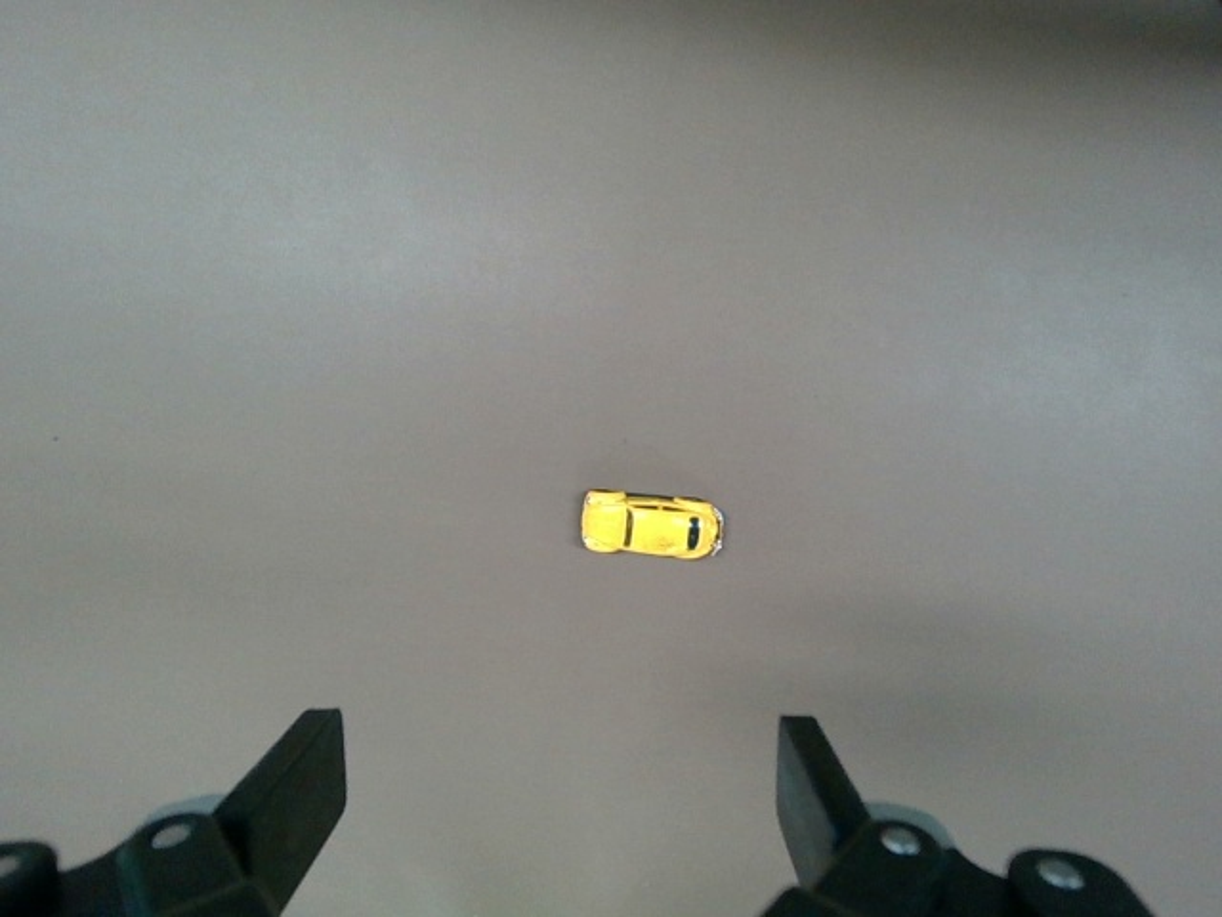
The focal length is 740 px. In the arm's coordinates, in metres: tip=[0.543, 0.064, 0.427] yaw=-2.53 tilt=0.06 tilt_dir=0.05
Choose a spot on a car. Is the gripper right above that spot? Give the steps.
Car: pixel (652, 522)
Going straight down, the gripper lands at: (623, 490)
Error right in the image ≈ 0.022 m
Error up in the image ≈ -0.021 m
Image right, in the arm's axes = (cos(yaw), sin(yaw)) = (cos(-2.53), sin(-2.53)) = (-0.819, -0.574)
Image up, in the arm's axes = (-sin(yaw), cos(yaw)) = (0.574, -0.819)
Move = error right × image right + error up × image up = 0.022 × (-0.819, -0.574) + (-0.021) × (0.574, -0.819) = (-0.030, 0.005) m
Target = tip + move = (0.543, 0.064) + (-0.030, 0.005) = (0.513, 0.069) m
Distance to move = √((-0.030)² + 0.005²) = 0.030 m
Lined up (within 0.02 m)? 0.030 ≥ 0.02, so no
